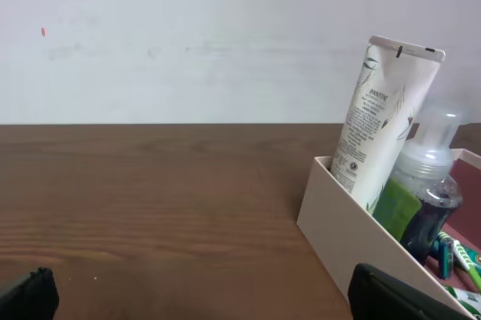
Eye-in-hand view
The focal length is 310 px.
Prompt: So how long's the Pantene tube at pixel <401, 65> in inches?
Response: 5.0

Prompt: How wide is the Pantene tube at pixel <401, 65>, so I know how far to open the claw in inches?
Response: 2.1

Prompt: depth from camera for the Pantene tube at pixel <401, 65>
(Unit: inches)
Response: 9.4

